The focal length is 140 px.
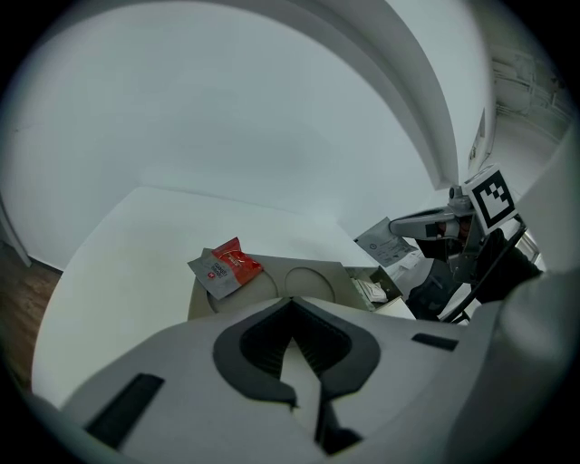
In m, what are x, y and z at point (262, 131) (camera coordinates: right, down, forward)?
(-0.078, -0.282, 0.331)

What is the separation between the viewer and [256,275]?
0.538 ft

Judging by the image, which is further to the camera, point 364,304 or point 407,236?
point 364,304

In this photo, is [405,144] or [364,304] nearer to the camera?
[364,304]

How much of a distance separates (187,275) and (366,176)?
2.307 ft

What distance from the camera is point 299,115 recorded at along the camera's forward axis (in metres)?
0.328

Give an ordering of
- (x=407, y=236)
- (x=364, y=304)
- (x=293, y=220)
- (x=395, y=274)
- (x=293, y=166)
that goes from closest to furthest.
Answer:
(x=407, y=236) < (x=364, y=304) < (x=293, y=166) < (x=293, y=220) < (x=395, y=274)

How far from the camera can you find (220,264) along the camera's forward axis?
151 mm

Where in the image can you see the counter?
[110,273]

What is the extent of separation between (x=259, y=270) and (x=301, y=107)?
44.0 centimetres

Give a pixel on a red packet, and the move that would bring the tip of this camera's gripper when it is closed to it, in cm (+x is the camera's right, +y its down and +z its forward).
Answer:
(227, 265), offset (-8.2, -1.2, 4.3)

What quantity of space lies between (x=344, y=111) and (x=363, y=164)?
0.766ft

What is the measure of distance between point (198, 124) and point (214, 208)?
235mm

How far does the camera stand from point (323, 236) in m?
0.478

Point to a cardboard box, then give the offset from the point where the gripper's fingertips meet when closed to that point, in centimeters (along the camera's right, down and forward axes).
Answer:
(313,284), offset (2.6, 2.4, 8.2)

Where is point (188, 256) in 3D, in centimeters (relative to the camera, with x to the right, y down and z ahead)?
(-18.2, 4.5, 20.9)

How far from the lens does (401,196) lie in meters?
0.732

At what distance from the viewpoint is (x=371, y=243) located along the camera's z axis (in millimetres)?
215

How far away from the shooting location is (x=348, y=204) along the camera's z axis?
0.618 m

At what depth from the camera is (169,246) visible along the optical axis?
0.205 metres
